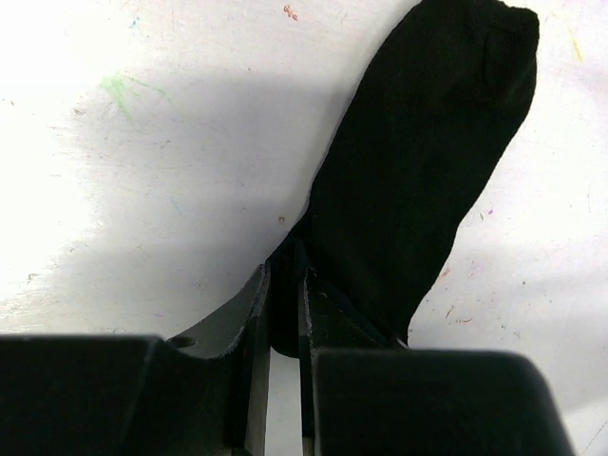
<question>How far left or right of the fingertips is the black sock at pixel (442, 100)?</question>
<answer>6.7 cm to the right</answer>
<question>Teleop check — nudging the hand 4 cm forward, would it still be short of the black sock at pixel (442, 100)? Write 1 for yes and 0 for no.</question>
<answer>1</answer>
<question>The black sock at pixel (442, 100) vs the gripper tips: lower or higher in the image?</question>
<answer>higher</answer>
